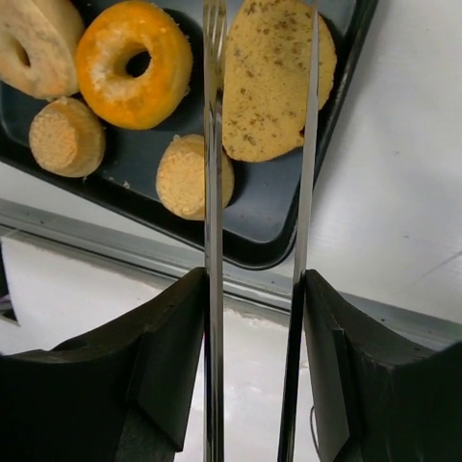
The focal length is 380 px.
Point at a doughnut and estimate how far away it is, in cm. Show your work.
Location: (131, 28)
Endpoints: (86, 32), (181, 99)
Apparent size = √((181 - 86)² + (99 - 32)²) = 116 px
Actual size ≈ 8.6 cm
Distance from the camera = focal length × actual size / apparent size = 380 × 8.6 / 116 = 28.2 cm
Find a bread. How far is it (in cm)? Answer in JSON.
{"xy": [268, 45], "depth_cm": 24.5}
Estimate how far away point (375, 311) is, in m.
0.310
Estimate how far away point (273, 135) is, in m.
0.265
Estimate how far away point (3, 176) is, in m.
0.404
